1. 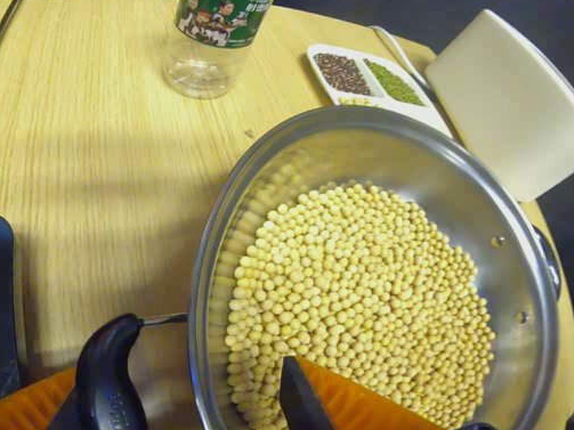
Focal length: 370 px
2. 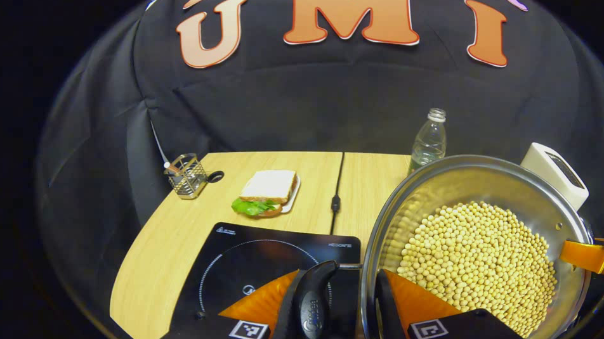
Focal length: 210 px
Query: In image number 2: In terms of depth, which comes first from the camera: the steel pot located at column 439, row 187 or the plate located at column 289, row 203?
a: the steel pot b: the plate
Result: a
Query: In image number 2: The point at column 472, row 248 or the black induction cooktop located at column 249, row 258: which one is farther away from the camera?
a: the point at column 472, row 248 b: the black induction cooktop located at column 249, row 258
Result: b
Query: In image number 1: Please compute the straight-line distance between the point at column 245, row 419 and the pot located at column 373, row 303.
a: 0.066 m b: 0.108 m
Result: b
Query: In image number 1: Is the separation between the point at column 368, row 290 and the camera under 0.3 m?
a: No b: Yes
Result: b
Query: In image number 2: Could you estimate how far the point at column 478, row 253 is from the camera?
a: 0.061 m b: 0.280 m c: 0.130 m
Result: c
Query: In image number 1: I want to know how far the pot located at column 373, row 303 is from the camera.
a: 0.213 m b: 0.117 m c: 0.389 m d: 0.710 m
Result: a
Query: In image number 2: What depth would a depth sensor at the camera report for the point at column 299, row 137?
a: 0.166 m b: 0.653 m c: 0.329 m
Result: b
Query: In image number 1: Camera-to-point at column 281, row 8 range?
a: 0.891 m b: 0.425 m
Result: b
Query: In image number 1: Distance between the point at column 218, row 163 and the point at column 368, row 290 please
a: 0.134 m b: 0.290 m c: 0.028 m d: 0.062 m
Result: a
